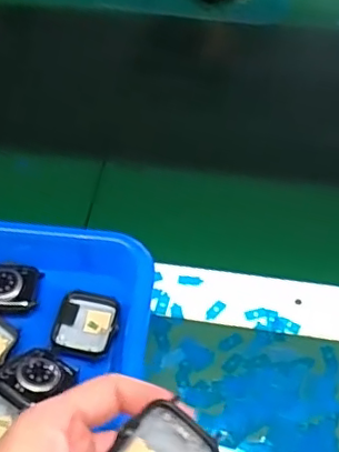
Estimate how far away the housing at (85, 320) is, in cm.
38.7
